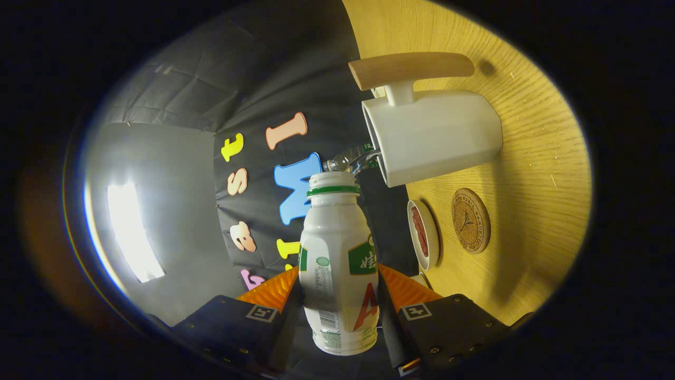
Along the optical axis, the round cork coaster at (470, 220) is offset behind point (407, 100) by 77 mm.
The estimated depth of the white cup at (437, 134) from the camera is 99 mm.
Straight-line distance, the round cork coaster at (470, 220) to the white cup at (437, 134): 145 mm.
In the real scene, the white juice bottle at (337, 253) and point (407, 100) are separated by 122 mm, point to point.
Seen from the camera, the white juice bottle at (337, 253) lies at a depth of 94 mm.
Looking at point (421, 217) and point (334, 114), the camera sits closer to point (421, 217).
